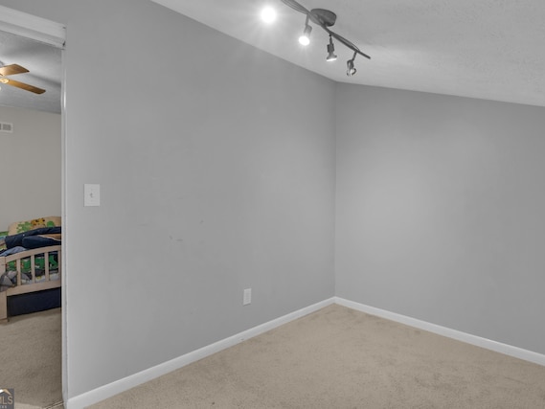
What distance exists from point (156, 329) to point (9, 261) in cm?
201

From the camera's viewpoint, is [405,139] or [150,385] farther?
[405,139]

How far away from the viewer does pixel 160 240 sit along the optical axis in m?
2.23

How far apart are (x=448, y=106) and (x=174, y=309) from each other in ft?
8.89

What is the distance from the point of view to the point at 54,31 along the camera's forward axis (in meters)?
1.78

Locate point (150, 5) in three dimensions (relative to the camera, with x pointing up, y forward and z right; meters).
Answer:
(1.25, 2.12, -0.76)

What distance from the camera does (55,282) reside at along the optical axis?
11.4ft

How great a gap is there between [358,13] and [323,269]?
8.21 ft

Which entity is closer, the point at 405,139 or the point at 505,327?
the point at 505,327

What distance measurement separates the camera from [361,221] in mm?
3525

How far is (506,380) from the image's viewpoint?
2.31 m

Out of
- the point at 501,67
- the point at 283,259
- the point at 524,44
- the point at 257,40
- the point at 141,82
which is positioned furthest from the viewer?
the point at 283,259

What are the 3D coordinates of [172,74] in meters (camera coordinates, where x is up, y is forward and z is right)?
(0.86, 2.26, -0.66)

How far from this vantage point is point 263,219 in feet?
9.66

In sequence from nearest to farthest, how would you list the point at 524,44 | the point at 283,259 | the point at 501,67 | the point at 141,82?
the point at 524,44
the point at 501,67
the point at 141,82
the point at 283,259

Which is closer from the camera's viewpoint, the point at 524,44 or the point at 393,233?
the point at 524,44

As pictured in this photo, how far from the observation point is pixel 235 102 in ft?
8.73

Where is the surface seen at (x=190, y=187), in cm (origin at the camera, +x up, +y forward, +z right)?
(12, 238, -58)

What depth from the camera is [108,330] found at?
2.00 m

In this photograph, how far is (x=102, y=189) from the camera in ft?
6.42

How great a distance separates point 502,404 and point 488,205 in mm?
1395

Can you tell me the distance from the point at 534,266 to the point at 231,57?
8.90 ft

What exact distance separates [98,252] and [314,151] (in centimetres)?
222
